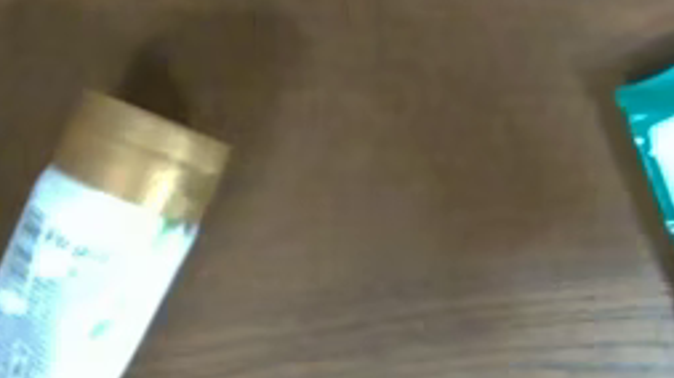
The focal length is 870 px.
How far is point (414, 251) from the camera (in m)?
0.319
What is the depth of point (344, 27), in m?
0.307
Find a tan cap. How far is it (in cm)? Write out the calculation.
Location: (131, 155)
Edge pixels: (68, 128), (215, 189)
Apparent size = √((215 − 68)² + (189 − 128)²) = 159 px
True size ≈ 4.5 cm
Depth = focal length × true size / apparent size = 870 × 4.5 / 159 = 24.6 cm
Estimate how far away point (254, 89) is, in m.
0.299
